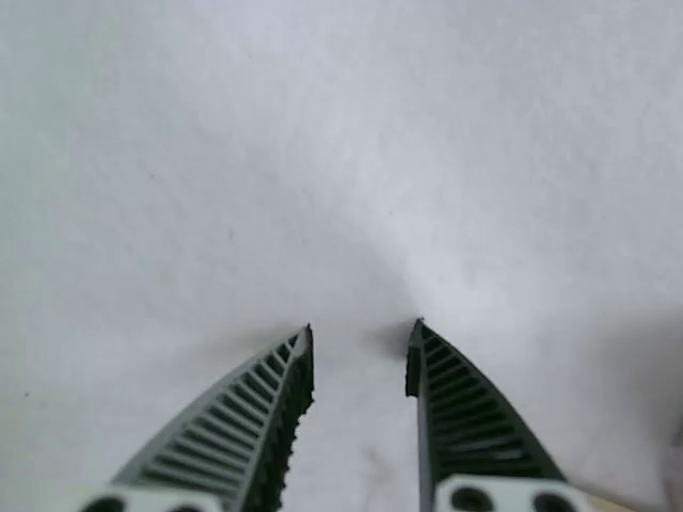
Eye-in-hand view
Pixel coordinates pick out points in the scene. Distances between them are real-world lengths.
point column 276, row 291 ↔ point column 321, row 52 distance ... 6.1 cm.
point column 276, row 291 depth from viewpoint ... 12.7 cm.
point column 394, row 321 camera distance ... 12.7 cm.
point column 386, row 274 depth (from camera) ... 12.6 cm.
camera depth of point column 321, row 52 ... 11.7 cm.
